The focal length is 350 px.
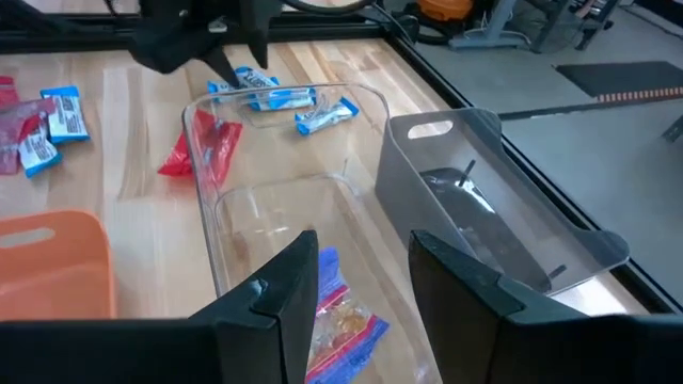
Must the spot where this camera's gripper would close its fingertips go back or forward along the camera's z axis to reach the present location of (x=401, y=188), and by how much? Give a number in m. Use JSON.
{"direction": "forward", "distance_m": 0.203}

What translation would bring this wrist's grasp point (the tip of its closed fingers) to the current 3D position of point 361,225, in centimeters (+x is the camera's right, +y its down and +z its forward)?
(1.1, 1.6, 23.4)

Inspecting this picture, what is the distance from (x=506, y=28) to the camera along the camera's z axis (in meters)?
2.833

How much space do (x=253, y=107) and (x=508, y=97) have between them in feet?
7.393

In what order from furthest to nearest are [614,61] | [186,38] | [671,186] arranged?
[614,61]
[671,186]
[186,38]

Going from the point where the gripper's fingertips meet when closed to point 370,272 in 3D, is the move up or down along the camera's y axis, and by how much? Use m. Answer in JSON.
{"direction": "down", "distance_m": 0.055}

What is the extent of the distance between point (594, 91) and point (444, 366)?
3111 mm

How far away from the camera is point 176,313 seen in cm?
26.1

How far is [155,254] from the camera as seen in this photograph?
0.947ft

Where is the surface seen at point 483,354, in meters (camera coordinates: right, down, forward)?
(0.027, 0.031, 0.066)

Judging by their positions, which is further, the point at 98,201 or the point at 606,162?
the point at 606,162

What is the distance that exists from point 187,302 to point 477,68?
264.1 cm

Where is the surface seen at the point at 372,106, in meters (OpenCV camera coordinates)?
(0.047, -0.118, 0.486)

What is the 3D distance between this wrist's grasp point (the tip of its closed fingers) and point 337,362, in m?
0.172

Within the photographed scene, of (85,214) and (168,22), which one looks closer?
(85,214)

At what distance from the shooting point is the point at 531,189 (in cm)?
37.7

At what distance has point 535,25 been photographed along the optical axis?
2.830m

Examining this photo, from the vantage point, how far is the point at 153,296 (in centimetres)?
26.6

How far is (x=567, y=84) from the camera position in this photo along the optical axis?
253.1cm

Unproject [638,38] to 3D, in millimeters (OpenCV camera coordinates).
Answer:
(2949, -1491, 3390)

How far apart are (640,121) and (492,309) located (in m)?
3.090

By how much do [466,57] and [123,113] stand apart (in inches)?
104.13

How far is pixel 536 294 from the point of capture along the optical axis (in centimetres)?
6.7

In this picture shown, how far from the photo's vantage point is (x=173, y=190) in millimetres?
335

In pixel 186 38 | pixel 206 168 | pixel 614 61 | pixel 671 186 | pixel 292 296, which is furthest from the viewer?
pixel 614 61

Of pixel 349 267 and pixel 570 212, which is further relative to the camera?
pixel 570 212

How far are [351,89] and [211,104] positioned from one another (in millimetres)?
195
